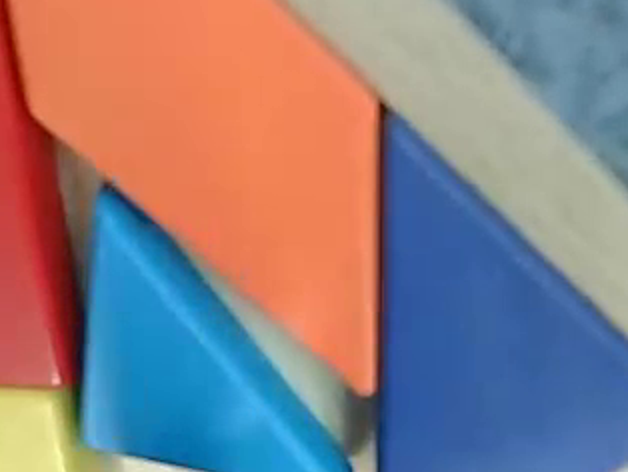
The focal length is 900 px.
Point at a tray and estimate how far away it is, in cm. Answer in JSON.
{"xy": [569, 215], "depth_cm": 9.1}
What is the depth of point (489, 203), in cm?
9.2
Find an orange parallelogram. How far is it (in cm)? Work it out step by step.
Location: (191, 87)
Endpoints: (120, 189), (291, 12)
Size in pixels = sqrt((291 - 120)^2 + (189 - 12)^2) = 246 px
Physical size: about 2.5 cm
Distance = focal length * physical size / size in pixels = 900 * 2.5 / 246 = 9.1 cm
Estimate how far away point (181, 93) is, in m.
0.090
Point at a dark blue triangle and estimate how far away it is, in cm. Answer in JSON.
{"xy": [489, 367], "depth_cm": 10.1}
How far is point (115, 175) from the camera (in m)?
0.096
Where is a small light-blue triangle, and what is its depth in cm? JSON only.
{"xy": [191, 385], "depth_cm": 10.8}
